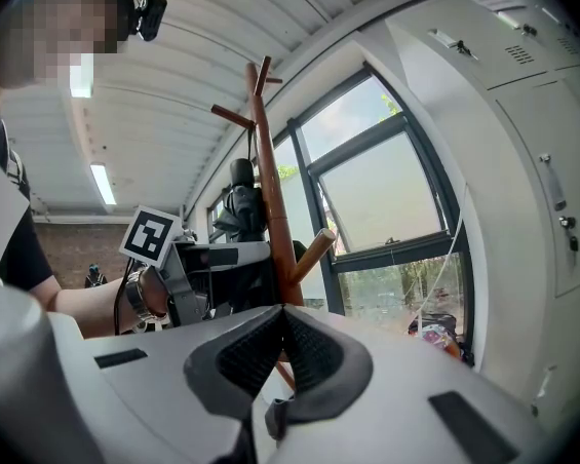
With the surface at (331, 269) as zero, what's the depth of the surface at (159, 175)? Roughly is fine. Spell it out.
Eighty-six centimetres
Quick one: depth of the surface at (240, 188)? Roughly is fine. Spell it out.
Twenty-two centimetres
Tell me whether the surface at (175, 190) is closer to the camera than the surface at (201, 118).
No
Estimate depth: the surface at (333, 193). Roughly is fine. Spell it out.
One hundred twenty-five centimetres
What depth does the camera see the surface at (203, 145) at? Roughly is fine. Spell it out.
One hundred seventy-eight centimetres
